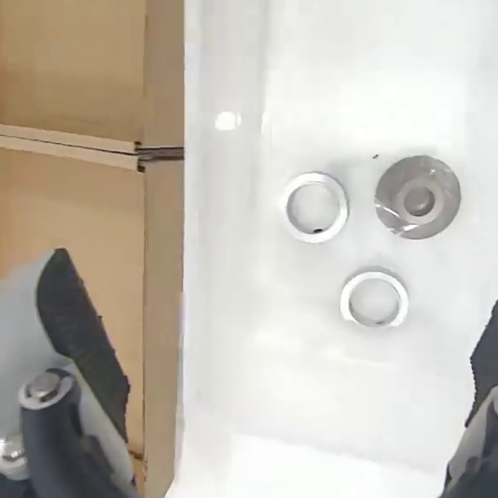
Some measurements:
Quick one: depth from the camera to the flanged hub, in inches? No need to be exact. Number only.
10
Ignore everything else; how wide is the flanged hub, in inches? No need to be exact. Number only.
2
